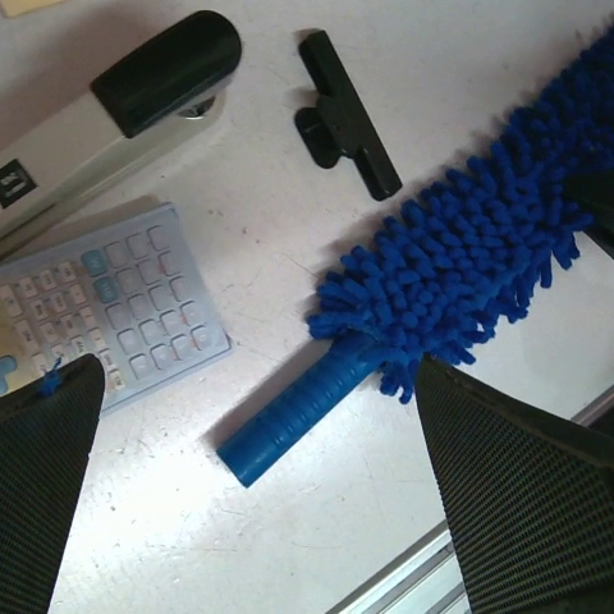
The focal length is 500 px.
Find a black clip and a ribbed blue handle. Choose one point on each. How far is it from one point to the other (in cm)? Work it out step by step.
Black clip: pixel (335, 128), depth ≈ 26.6 cm
Ribbed blue handle: pixel (298, 408), depth ≈ 25.7 cm
Offset across the image ≈ 14.8 cm
Depth offset = 26.6 − 25.7 = 0.9 cm
Distance = √(offset across the image² + depth offset²) = √(14.8² + 0.9²) = 14.8 cm
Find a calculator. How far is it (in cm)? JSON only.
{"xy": [117, 293], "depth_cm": 22.9}
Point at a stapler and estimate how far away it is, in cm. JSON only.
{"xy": [159, 96], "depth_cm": 19.7}
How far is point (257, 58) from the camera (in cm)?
27.0
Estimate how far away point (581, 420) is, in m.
0.37
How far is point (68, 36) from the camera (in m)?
0.23
